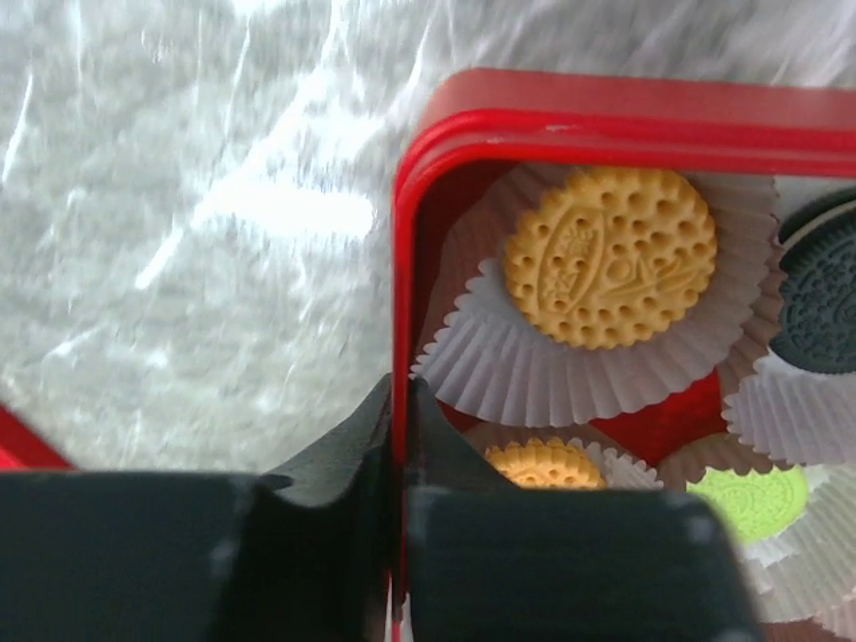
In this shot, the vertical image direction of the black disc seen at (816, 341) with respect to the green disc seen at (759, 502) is up.
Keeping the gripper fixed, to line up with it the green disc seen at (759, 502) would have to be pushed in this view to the left.
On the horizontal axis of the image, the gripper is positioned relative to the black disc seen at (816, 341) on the left.
